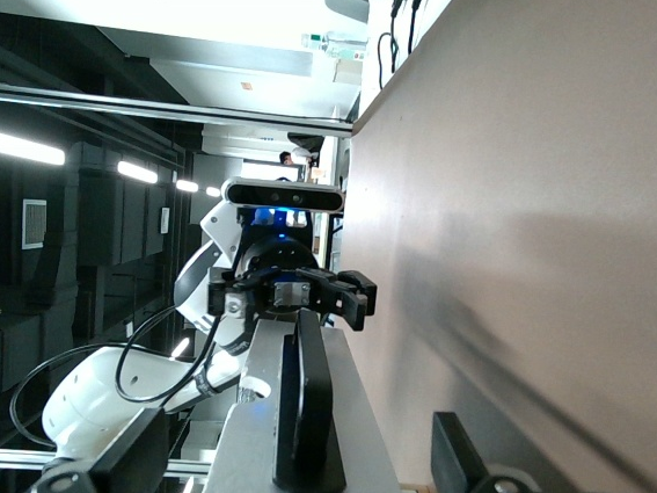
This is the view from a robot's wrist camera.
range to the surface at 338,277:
33.4 centimetres.
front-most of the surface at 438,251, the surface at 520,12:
The surface at 520,12.
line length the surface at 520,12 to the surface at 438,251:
24.1 centimetres.
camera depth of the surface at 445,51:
55.0 centimetres.
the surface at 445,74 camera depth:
54.1 centimetres.
